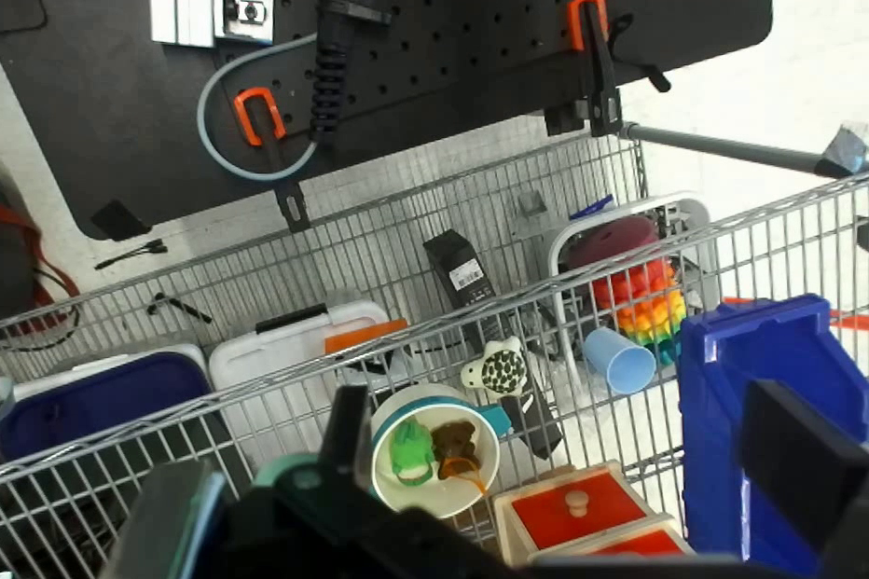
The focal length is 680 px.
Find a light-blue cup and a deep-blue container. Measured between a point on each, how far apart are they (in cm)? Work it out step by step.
Light-blue cup: pixel (620, 360), depth: about 68.1 cm
Deep-blue container: pixel (761, 338), depth: about 71.7 cm
Gap across the image: about 15.8 cm
Depth gap = 71.7 - 68.1 = 3.6 cm
Straight-line distance = sqrt(gap across the image^2 + depth gap^2) = sqrt(15.8^2 + 3.6^2) = 16.2 cm
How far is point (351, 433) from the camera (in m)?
0.132
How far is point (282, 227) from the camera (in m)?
1.326
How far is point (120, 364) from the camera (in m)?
1.128
